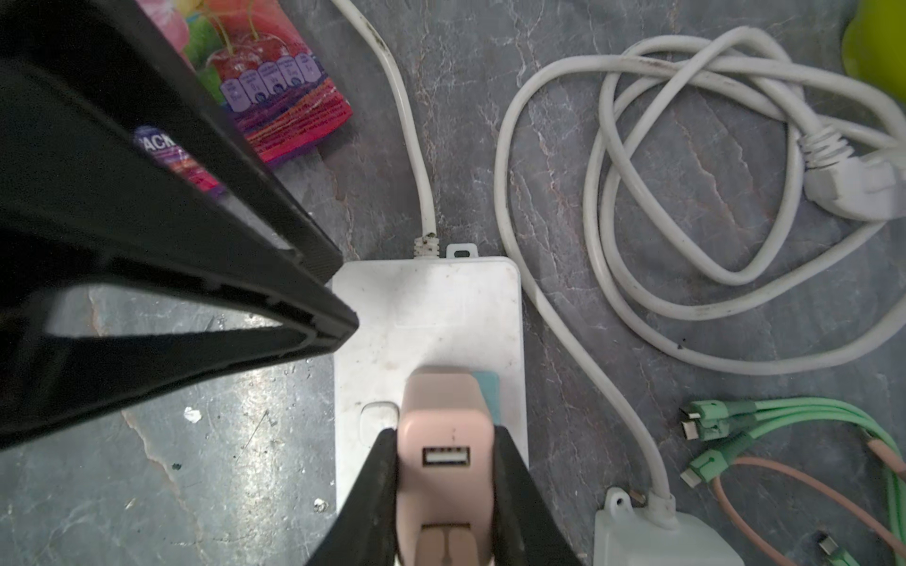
> Teleop check — nudging the hand 8 cm forward, would it still be short of the white power strip at (x=426, y=304)?
Options: Yes | No
No
> What lateral correction lines the TCP up with the white power strip at (x=426, y=304)? Report lengths in cm.
0.9 cm to the left
> fingertips to the salmon pink plug at (x=443, y=411) under 0.99 cm?
Options: Yes | No
No
